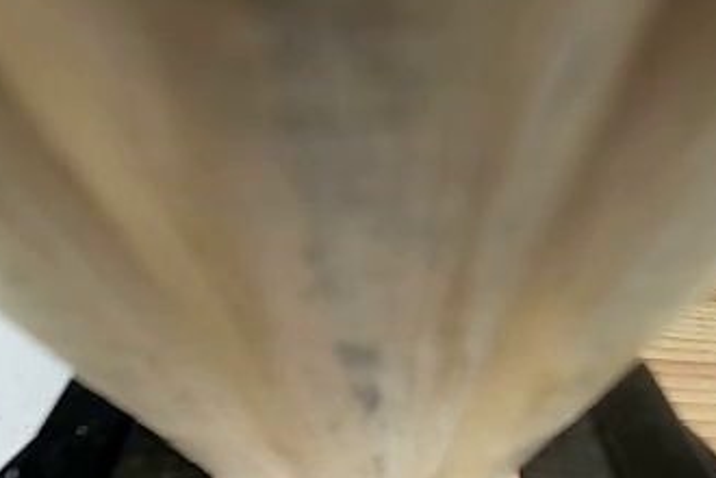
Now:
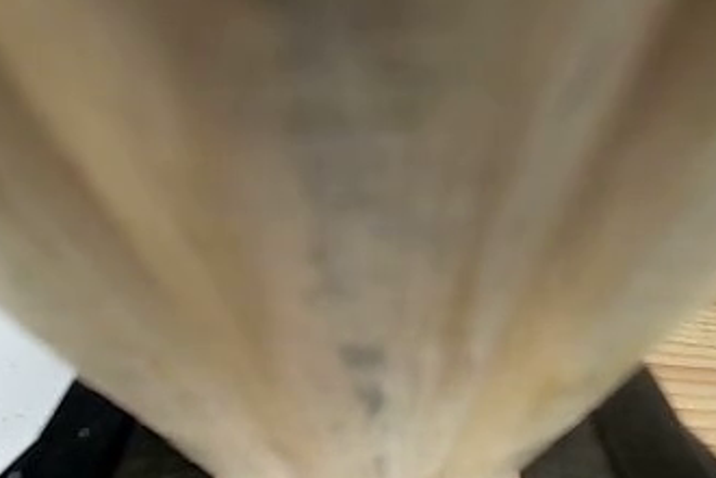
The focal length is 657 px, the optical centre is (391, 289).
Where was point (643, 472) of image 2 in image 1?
on the gripper
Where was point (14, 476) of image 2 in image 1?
on the gripper
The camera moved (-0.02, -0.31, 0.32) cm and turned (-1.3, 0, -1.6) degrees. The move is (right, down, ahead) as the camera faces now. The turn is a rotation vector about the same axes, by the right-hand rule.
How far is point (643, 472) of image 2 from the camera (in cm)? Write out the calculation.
Match in image 1: it moves with the camera, so can't triangulate
Depth ≈ 6.3 cm
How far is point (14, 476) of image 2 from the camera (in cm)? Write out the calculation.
Match in image 1: it moves with the camera, so can't triangulate
Depth ≈ 6.4 cm
